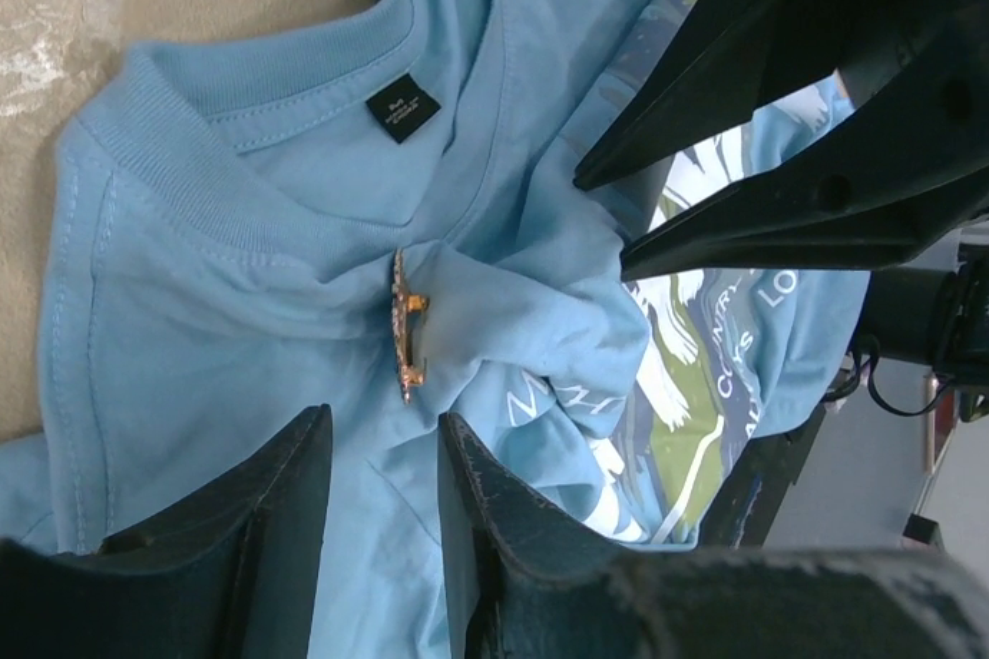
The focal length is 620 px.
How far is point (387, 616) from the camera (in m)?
0.218
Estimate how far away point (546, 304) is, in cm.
16.5
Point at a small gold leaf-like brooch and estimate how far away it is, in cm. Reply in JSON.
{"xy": [409, 304], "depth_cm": 17.7}
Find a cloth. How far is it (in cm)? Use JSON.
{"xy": [244, 196], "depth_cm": 14.9}
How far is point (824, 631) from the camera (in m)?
0.030
